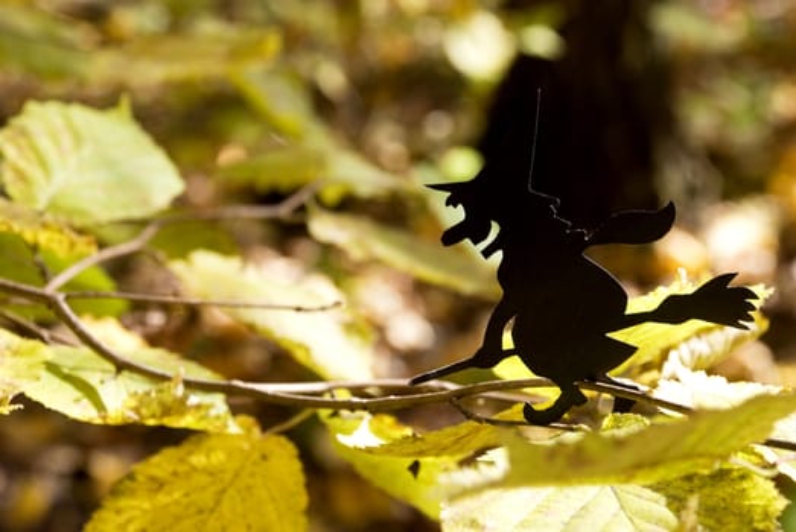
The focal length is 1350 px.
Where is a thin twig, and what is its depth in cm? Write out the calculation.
Location: (195, 300)
Edges: (64, 294), (338, 306)
Size in pixels = √((338 - 64)² + (306 - 294)²) = 274 px
Actual size ≈ 9.4 cm
Depth = focal length × actual size / size in pixels = 1350 × 9.4 / 274 = 46.3 cm
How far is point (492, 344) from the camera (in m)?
0.390
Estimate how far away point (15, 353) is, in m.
0.398
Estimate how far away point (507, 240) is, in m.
0.390
